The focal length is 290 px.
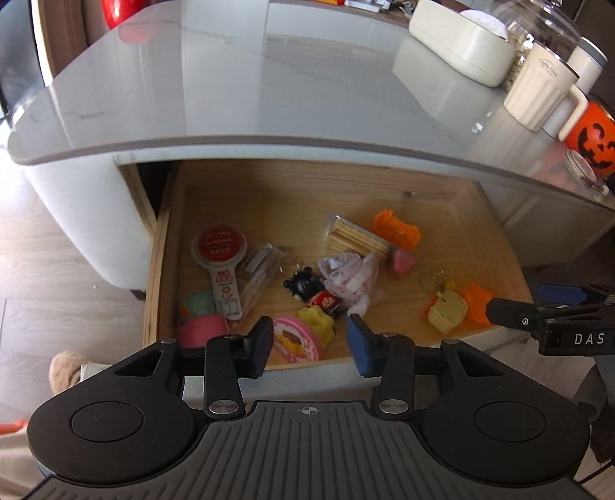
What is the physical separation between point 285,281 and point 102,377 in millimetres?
237

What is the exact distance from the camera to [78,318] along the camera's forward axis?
1.416 ft

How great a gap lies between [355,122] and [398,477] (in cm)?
21.6

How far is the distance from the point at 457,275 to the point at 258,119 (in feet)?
1.006

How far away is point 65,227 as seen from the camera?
0.723 ft

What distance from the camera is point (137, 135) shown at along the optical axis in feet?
0.511

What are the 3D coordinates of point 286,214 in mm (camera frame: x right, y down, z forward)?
(-25, -47, 335)

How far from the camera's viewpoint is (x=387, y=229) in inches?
13.19

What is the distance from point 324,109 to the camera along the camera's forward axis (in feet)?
0.664

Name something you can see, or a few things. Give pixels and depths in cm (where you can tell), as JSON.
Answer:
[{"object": "crumpled wrapper", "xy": [352, 277]}, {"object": "round-headed doll keyring", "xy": [308, 289]}, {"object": "glossy grey marble-patterned bench", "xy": [269, 89], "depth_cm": 20.6}, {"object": "biscuit pack", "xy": [356, 239]}, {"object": "wooden drawer", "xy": [496, 246], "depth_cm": 33.4}]

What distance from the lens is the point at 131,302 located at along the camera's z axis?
47.8cm

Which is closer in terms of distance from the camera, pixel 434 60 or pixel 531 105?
pixel 531 105

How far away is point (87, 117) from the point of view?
0.521ft

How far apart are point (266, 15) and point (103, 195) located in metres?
0.391

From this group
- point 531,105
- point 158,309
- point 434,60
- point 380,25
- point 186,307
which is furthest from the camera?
point 380,25

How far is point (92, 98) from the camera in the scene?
17.2 cm

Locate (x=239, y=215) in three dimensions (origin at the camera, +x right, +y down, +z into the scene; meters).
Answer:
(-0.077, -0.045, 0.320)

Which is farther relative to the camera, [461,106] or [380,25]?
[380,25]
